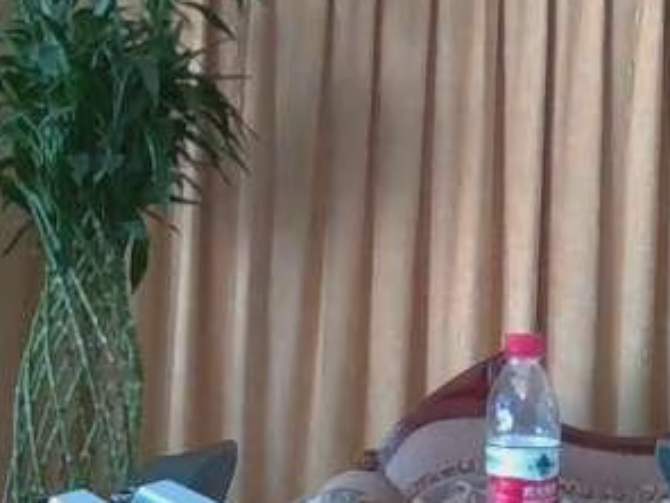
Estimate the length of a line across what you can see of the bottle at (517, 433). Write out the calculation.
Physical span: about 6.0 cm
Edges: (487, 433), (560, 433)
Apparent span = 560 - 487 = 73 px
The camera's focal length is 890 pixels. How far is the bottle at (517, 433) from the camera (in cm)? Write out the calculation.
Distance from the camera = focal length * physical span / apparent span = 890 * 6.0 / 73 = 73.2 cm
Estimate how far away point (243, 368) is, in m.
2.764
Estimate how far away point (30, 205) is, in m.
2.142
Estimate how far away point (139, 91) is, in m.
2.093
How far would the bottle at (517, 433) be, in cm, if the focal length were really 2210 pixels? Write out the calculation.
Distance from the camera = focal length * physical span / apparent span = 2210 * 6.0 / 73 = 181.6 cm
